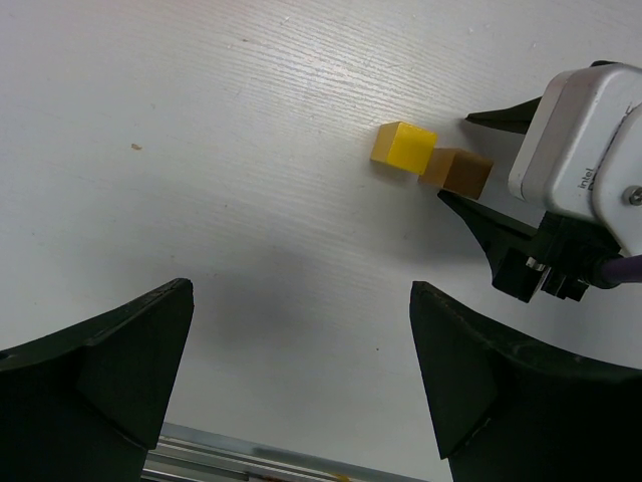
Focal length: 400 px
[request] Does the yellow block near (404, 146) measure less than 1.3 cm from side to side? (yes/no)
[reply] no
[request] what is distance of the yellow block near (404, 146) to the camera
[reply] Looks like 23 cm.
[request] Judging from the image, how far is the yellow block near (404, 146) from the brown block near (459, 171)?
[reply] It's about 4 cm.
